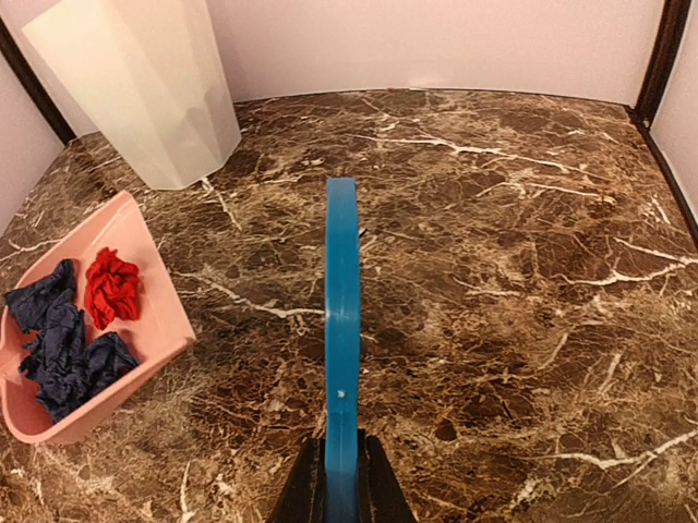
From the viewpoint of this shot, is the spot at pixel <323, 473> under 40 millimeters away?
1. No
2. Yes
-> 1
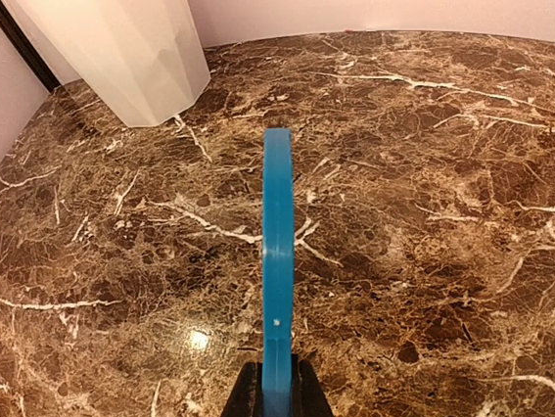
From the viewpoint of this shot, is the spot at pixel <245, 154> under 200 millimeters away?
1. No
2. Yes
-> 1
